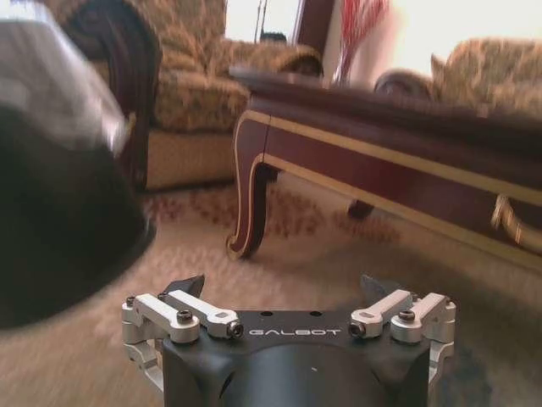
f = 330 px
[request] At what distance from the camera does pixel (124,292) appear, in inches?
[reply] 29.0 inches
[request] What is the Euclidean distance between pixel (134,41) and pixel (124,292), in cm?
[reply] 71.0 centimeters
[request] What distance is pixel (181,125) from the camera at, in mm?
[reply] 1166 millimeters
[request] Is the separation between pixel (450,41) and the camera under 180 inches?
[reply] yes
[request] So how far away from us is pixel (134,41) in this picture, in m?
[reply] 0.961 meters
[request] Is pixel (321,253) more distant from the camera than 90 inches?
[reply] no
